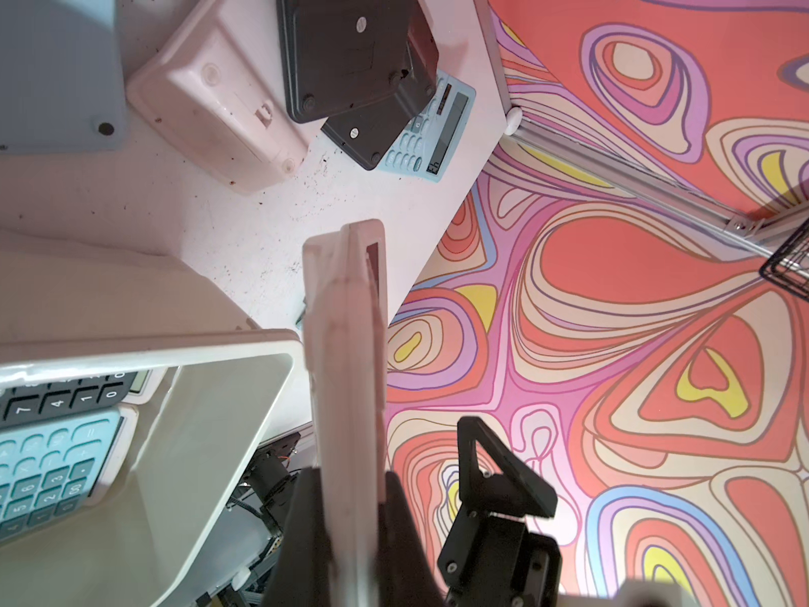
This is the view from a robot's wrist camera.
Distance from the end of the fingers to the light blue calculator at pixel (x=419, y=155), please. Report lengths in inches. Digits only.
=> 17.0
